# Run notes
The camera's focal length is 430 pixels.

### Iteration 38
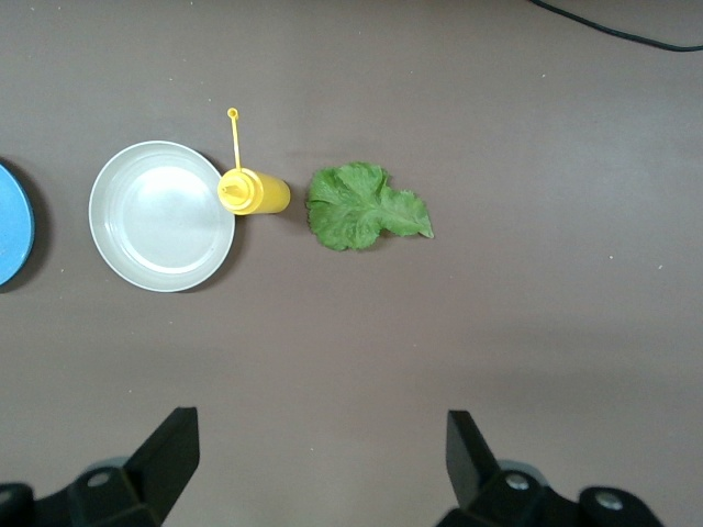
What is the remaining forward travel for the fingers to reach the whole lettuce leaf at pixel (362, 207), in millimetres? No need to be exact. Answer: 404

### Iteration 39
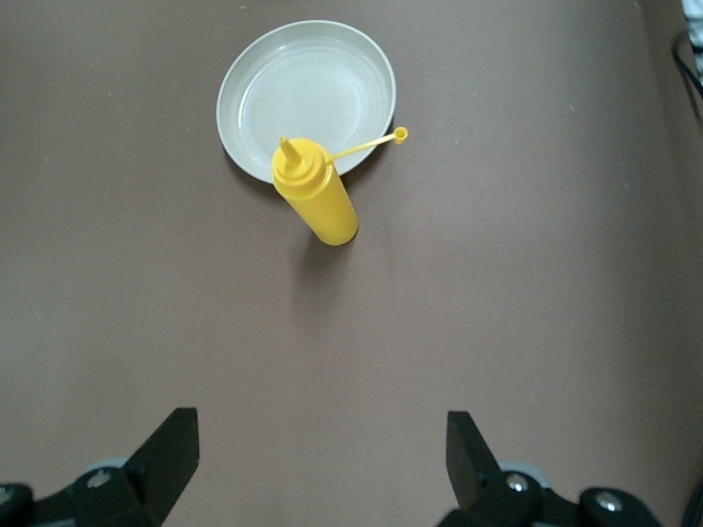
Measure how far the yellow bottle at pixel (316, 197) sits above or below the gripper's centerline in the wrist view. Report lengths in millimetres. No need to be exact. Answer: up by 92
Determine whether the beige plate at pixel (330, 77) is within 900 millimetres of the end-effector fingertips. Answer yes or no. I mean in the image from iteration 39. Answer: Yes.
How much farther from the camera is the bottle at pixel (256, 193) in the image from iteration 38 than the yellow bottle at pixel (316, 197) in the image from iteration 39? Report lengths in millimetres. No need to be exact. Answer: 120
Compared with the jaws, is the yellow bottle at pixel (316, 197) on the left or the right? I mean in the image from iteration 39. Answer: left
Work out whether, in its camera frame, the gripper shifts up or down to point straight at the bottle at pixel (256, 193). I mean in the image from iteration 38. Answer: up
